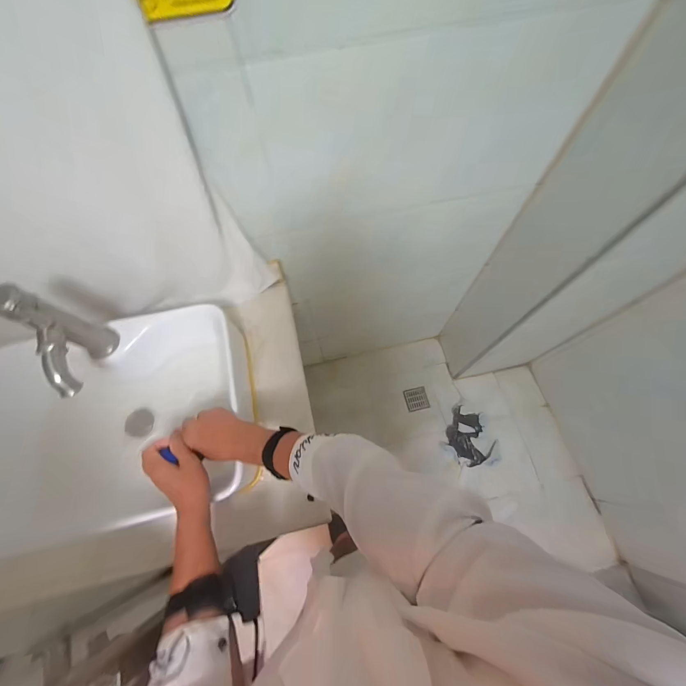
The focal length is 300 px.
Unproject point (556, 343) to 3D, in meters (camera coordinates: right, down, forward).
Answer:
(0.901, 0.001, 1.270)

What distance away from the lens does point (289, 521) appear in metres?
0.568

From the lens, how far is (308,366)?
1443 millimetres

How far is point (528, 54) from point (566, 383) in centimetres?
113.1

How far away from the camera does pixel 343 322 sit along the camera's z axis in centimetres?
144.7

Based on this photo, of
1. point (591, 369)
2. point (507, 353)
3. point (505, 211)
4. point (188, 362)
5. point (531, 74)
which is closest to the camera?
point (188, 362)

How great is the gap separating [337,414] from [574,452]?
3.247ft

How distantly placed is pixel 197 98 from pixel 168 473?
0.539 metres

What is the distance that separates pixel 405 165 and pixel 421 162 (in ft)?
0.183

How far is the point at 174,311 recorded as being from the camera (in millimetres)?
603

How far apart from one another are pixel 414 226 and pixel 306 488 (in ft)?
3.592

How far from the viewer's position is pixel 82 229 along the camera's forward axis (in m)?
0.559

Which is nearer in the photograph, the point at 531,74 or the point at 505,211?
the point at 531,74

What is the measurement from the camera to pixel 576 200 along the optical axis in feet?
2.008

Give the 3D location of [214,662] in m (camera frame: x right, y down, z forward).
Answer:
(-0.133, 0.331, 0.311)

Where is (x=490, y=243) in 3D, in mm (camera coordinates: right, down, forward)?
(518, -352, 1060)

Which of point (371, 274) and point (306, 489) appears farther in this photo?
point (371, 274)

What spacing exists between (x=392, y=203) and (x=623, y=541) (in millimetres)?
1488

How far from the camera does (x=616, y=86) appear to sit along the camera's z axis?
0.486m

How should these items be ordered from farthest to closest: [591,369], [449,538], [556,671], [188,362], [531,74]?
[591,369] → [531,74] → [188,362] → [449,538] → [556,671]

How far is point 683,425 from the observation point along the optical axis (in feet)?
2.718

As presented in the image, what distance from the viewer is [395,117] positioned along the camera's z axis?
98.9 cm

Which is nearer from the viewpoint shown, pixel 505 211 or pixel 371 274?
pixel 505 211
